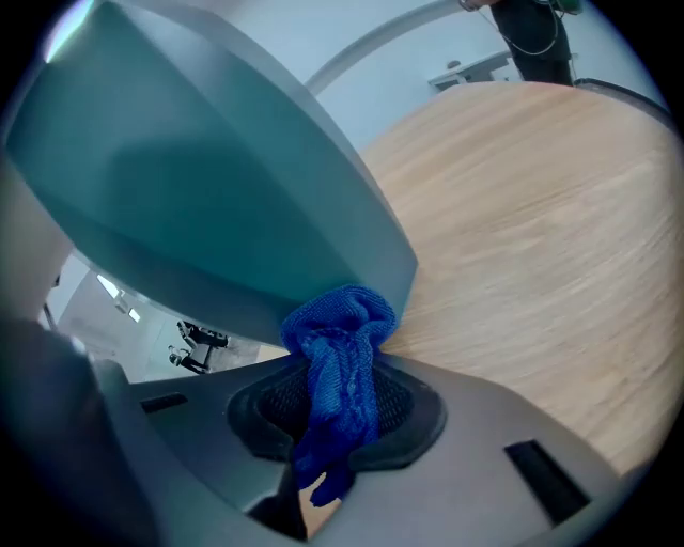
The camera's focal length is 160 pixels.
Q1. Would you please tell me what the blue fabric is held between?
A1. The blue fabric is held between the dark pads of the gripper.

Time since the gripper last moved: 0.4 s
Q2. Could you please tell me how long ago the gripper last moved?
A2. 0.4 s

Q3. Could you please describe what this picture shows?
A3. A gripper holds a bunched blue cloth beside a large teal, angular object over a light wooden table, with a person standing in the background.

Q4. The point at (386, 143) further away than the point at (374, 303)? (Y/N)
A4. Y

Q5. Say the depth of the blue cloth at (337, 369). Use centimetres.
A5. 7.5 cm

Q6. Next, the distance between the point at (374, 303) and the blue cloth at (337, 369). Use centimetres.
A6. 4.5 cm

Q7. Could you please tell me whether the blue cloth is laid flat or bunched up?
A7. Bunched up

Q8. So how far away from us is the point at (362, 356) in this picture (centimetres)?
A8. 8.1 cm

